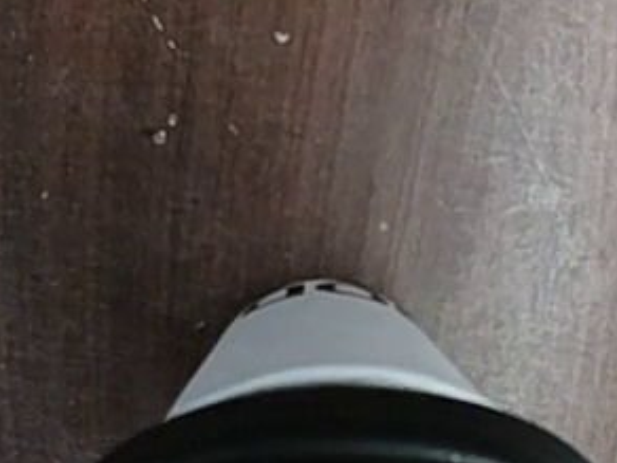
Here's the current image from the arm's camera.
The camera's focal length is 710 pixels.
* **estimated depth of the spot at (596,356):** 20.9 cm.
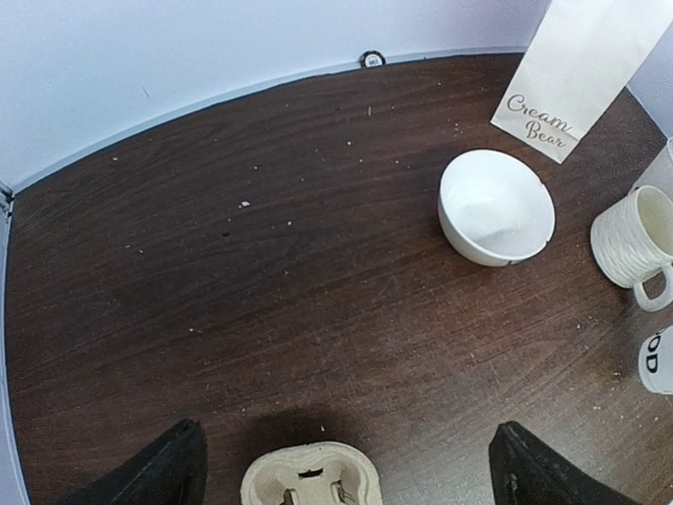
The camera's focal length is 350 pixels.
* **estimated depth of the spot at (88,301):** 31.8 cm.
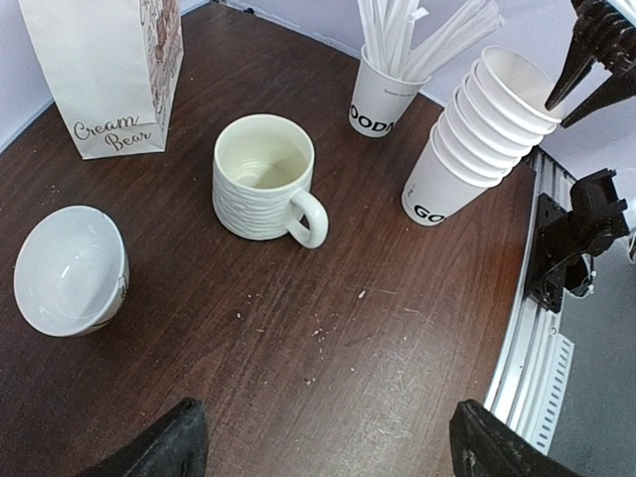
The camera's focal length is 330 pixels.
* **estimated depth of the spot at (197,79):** 41.7 cm.
